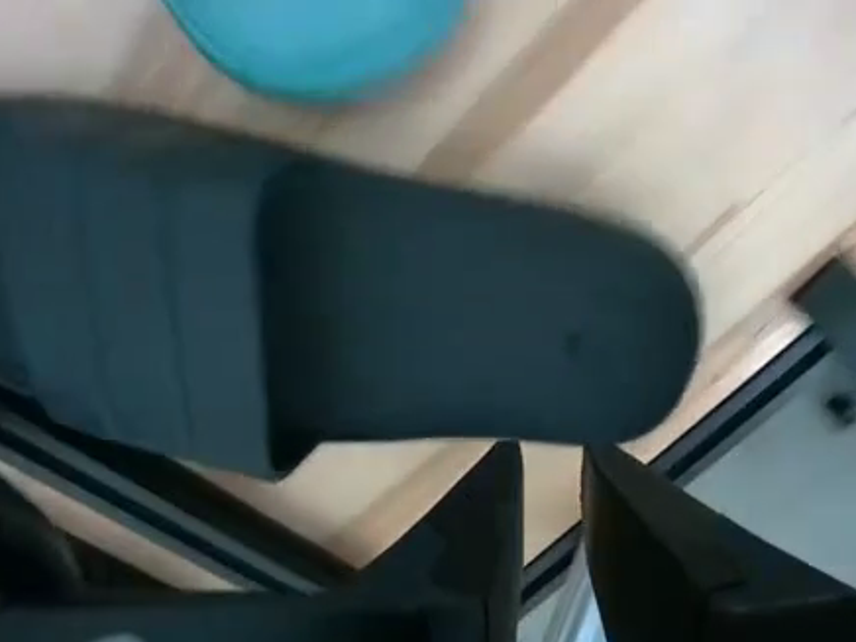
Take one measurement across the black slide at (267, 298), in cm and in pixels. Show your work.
True size ≈ 8.2 cm
Edges: (228, 466), (301, 154)
Size in the image = √((301 - 228)² + (466 - 154)²) = 320 px
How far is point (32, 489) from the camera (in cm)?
21.0
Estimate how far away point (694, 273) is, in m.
0.22
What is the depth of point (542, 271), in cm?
17.9
